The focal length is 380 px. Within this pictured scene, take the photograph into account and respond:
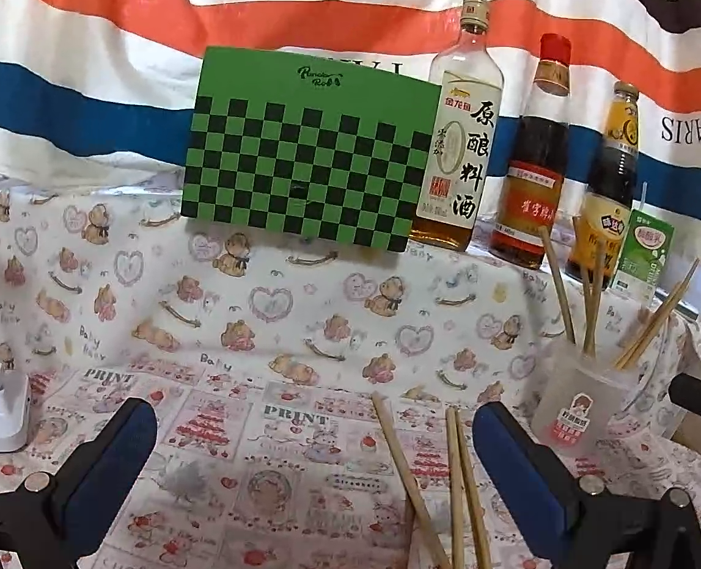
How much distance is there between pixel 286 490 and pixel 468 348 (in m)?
0.215

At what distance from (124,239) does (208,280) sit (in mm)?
85

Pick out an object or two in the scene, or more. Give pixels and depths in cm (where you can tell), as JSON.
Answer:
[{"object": "green checkered box", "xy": [308, 155], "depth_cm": 25.1}, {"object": "green drink carton", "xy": [644, 253]}]

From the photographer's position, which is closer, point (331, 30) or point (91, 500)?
point (91, 500)

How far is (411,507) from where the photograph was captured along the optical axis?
219 millimetres

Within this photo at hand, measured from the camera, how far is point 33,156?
0.230m

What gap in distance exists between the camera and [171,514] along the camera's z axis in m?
0.167

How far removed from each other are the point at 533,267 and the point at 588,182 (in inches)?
5.05

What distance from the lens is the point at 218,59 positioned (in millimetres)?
219

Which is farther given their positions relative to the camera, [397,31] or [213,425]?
[397,31]

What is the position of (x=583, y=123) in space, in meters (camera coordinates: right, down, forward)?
(0.268, -0.180, 0.336)

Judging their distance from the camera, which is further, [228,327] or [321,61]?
[228,327]

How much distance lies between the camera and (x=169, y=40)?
0.254 m

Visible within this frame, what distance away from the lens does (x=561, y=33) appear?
319 mm

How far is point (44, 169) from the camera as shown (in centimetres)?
24.1

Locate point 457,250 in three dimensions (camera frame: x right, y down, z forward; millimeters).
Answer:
(101, -32, 343)

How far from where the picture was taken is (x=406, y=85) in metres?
0.239

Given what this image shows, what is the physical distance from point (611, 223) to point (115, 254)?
49.6cm
